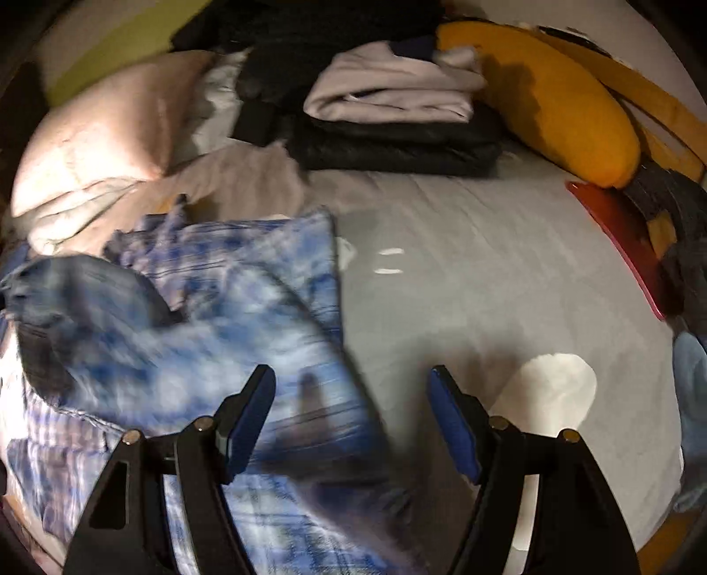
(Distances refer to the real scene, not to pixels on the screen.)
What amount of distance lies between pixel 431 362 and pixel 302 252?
0.136 m

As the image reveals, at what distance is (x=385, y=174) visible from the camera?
31.1cm

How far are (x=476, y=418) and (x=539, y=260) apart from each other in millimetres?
205

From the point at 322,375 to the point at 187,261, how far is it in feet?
0.707

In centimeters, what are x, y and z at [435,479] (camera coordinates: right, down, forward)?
(5.0, 10.7, 13.0)

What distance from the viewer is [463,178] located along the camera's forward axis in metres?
0.291

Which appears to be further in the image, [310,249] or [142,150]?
[142,150]

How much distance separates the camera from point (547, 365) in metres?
0.155

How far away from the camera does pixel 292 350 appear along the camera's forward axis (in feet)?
0.578

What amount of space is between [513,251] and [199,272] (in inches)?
12.22

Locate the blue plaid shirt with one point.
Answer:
(207, 354)

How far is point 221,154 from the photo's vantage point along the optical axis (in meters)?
0.444

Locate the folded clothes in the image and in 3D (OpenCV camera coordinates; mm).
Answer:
[397, 115], at (57, -223, 274)

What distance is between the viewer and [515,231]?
0.234 metres

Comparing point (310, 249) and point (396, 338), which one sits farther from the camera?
point (310, 249)

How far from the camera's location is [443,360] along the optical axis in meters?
0.173

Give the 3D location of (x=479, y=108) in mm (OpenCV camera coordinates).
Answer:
(181, -268, 281)

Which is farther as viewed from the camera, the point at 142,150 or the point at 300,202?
the point at 142,150

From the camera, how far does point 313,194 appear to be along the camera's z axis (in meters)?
0.305

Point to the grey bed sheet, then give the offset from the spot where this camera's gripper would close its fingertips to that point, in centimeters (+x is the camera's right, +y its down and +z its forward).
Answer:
[477,274], offset (10.4, -5.6, 8.0)
